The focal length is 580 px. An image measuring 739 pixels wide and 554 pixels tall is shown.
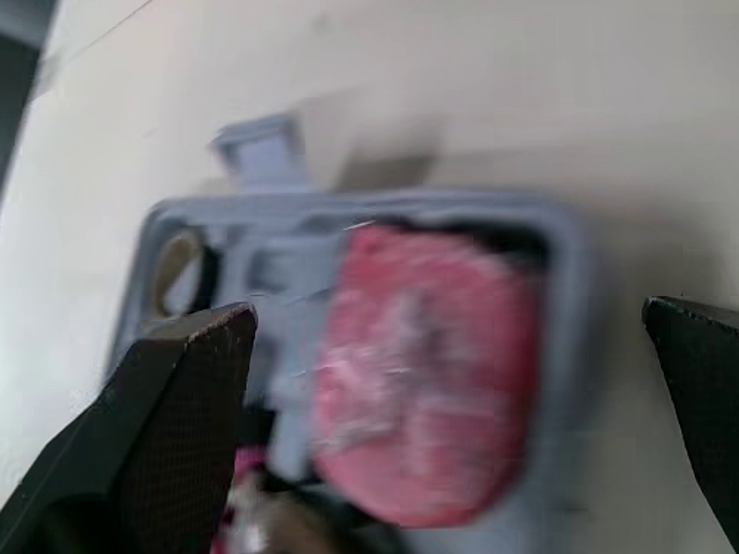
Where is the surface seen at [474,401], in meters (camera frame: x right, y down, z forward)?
(0.018, 0.021, 0.099)

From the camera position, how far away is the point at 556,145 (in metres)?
0.11

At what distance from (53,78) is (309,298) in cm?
58.7

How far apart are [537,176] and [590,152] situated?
0.01 m

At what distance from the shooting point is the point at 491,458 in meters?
0.09

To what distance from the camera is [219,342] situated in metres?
0.08

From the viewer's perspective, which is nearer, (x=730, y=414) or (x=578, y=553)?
(x=730, y=414)

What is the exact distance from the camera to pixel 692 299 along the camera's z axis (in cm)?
9.0

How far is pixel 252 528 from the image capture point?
5.81 inches

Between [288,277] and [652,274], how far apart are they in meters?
0.10

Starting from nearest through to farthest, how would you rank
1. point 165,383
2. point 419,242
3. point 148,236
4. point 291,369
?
point 165,383 → point 419,242 → point 291,369 → point 148,236

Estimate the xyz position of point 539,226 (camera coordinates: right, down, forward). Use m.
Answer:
(0.029, -0.009, 0.099)

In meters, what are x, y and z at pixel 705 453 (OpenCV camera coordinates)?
(0.048, 0.025, 0.080)

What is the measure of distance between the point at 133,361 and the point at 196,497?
19 mm

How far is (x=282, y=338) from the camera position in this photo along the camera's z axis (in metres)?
0.17

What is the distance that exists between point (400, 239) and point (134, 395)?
0.07 metres

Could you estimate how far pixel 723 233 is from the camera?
8.9 centimetres

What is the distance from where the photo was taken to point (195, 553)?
2.86 inches

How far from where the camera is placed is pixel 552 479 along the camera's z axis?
92mm

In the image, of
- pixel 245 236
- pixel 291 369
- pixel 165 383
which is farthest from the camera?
pixel 245 236

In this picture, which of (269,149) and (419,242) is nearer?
(419,242)

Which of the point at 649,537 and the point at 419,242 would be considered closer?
the point at 649,537

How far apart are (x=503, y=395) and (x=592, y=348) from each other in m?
0.02
